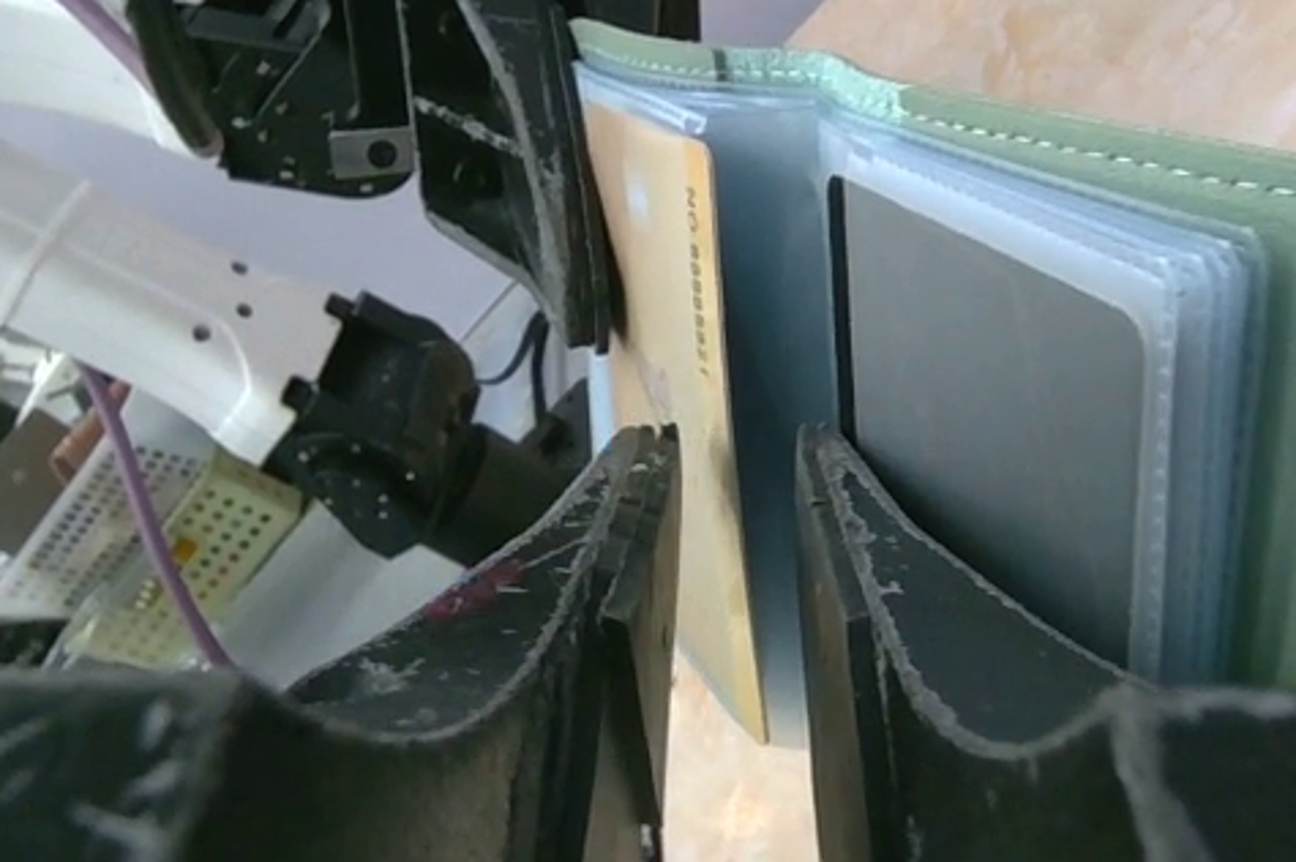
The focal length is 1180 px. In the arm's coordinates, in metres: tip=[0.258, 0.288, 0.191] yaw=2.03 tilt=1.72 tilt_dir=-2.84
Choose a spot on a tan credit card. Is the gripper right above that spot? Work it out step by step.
Tan credit card: pixel (667, 279)
Where the gripper would land: (735, 451)
Gap right in the image ≈ 0.002 m
Gap up in the image ≈ 0.019 m
Image right, in the arm's axes = (cos(yaw), sin(yaw)) = (cos(2.03), sin(2.03)) = (-0.443, 0.896)
Image up, in the arm's axes = (-sin(yaw), cos(yaw)) = (-0.896, -0.443)
Move = gap right * image right + gap up * image up = 0.002 * (-0.443, 0.896) + 0.019 * (-0.896, -0.443) = (-0.018, -0.007) m
Target = tip + move = (0.258, 0.288) + (-0.018, -0.007) = (0.240, 0.281) m
Length of the move = sqrt((-0.018)^2 + (-0.007)^2) = 0.019 m
Lined up (within 0.02 m)? 0.019 < 0.02, so yes
